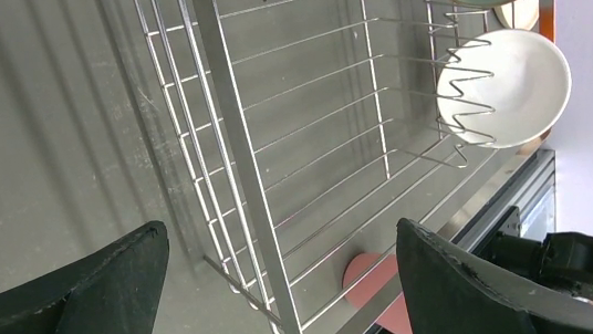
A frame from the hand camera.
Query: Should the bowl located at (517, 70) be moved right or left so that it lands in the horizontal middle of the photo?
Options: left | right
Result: left
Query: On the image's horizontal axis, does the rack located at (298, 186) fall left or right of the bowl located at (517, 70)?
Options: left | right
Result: left
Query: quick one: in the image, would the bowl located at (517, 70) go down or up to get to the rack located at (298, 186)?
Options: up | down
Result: down
